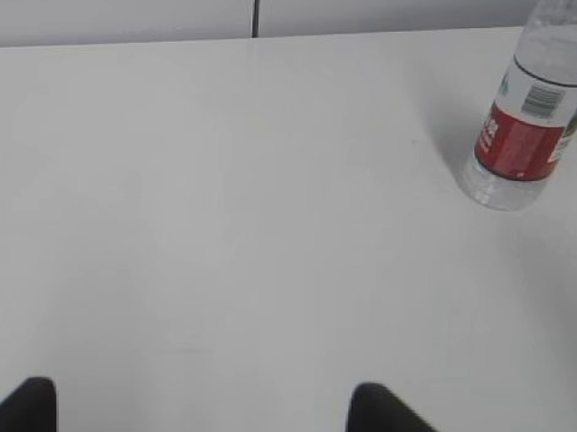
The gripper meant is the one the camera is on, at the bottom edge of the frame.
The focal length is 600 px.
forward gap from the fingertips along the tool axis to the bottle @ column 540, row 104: 33.0 centimetres
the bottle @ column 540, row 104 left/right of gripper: right
